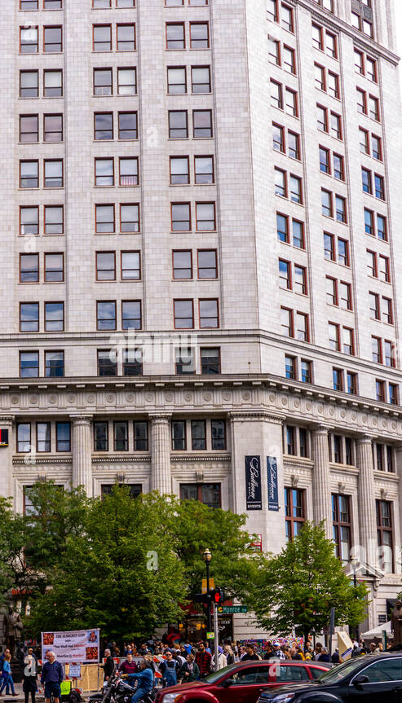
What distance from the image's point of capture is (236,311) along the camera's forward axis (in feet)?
205

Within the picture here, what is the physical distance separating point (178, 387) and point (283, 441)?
7528mm

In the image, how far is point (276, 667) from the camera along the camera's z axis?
79.4 ft

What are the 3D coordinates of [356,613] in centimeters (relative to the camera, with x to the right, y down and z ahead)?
(737, 1242, 4914)

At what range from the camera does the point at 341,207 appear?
239ft

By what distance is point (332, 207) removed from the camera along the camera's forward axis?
7181 cm

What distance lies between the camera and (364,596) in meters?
51.9

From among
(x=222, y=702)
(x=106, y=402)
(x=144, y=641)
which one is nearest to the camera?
(x=222, y=702)

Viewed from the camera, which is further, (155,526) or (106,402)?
(106,402)

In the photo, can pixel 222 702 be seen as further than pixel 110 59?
No

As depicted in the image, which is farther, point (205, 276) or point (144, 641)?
point (205, 276)

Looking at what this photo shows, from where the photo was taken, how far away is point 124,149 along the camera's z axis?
64702 millimetres

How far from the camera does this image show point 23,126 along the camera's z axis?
213 ft

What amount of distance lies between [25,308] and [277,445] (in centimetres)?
1723

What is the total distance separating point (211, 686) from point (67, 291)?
4075cm

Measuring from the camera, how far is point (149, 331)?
61909 mm

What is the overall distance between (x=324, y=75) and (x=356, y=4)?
8.83m

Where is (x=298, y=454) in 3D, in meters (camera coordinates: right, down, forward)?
(6.08, 6.45, 64.85)

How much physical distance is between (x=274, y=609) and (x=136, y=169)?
27999 millimetres

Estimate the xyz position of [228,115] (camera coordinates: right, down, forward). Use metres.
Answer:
(1.71, -14.74, 65.58)

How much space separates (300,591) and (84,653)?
42.8ft

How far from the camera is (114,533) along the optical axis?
45991 millimetres

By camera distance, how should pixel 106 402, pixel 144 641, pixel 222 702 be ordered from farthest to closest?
pixel 106 402, pixel 144 641, pixel 222 702
